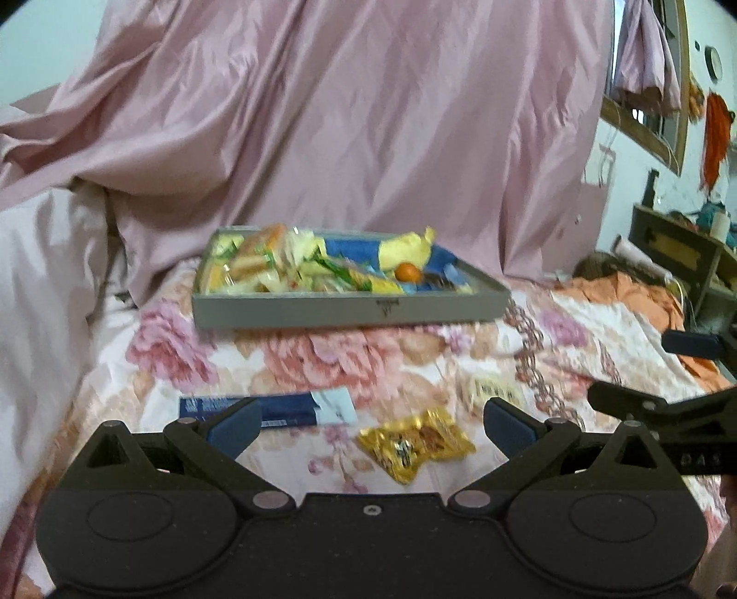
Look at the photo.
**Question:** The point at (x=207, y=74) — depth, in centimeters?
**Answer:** 37.5 cm

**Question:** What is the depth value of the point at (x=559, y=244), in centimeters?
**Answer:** 91.6 cm

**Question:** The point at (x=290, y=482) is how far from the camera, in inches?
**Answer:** 9.7 in

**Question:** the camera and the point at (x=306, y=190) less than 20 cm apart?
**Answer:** No

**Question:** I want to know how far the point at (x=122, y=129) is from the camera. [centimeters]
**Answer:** 34.3 cm

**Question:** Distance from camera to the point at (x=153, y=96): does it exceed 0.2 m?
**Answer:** Yes

